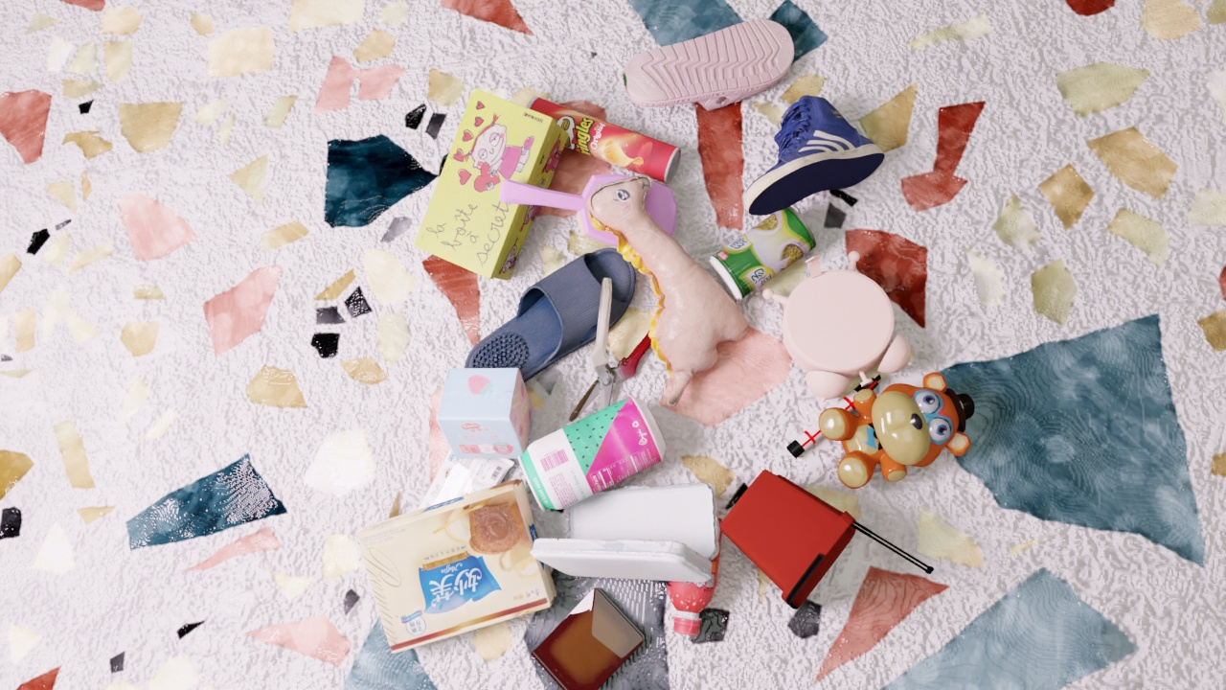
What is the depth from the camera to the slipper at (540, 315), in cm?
112.3
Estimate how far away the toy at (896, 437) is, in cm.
103.1
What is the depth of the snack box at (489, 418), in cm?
109.1
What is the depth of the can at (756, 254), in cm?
110.7
